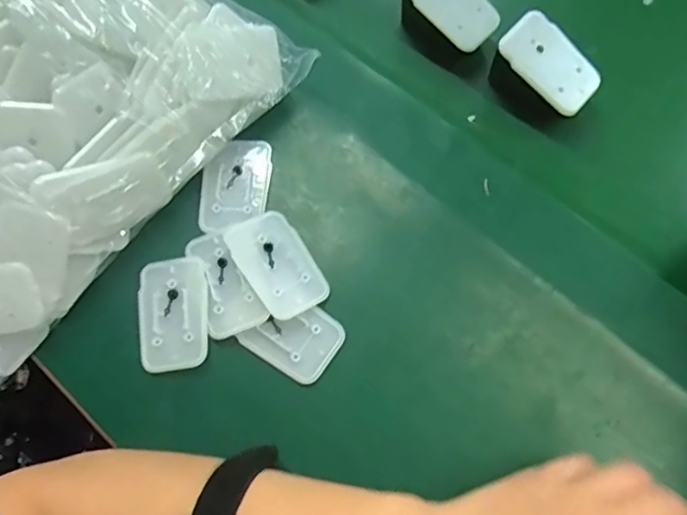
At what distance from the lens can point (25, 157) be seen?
310 mm

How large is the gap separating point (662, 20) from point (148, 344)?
2.210ft

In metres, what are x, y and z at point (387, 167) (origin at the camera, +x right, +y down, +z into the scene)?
(0.029, -0.061, 0.367)

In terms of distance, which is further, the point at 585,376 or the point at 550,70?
the point at 550,70

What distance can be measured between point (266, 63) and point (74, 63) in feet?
0.373

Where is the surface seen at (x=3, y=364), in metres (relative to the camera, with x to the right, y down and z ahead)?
(-0.202, 0.064, 0.319)

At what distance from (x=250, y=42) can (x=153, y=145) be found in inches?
3.45

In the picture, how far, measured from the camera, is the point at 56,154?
0.335 m

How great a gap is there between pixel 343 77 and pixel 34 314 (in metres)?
0.244

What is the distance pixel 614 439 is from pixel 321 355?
17.2 cm

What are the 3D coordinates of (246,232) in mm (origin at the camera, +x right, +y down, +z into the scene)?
(-62, -16, 343)

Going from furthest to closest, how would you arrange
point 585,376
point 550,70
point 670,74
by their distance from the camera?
point 670,74, point 550,70, point 585,376

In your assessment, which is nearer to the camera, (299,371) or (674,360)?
(299,371)

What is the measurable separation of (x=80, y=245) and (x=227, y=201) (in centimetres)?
9.3

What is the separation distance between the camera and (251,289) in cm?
33.4

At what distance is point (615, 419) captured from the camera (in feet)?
1.040

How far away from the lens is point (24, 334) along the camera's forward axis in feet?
1.046

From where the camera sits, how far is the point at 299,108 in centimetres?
37.4

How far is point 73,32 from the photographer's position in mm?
283

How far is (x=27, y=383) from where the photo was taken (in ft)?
1.670

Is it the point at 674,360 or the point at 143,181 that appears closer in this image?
the point at 143,181

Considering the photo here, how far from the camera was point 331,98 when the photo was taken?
368 mm

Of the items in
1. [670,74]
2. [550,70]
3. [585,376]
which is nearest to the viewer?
[585,376]
